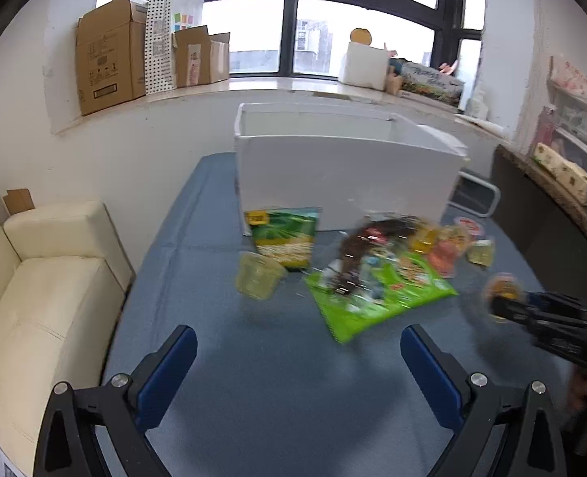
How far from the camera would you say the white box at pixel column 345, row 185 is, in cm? 26.3 cm from the camera.
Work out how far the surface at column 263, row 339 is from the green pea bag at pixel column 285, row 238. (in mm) Straight line: 94 mm.
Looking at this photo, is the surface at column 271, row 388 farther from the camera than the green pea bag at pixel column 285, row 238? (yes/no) no
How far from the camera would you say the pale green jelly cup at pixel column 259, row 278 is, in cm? Its depth is about 21.6 cm.
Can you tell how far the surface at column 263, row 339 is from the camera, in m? Roughly 0.190 m.
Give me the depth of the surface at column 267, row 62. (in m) Its depth is about 0.871 m.
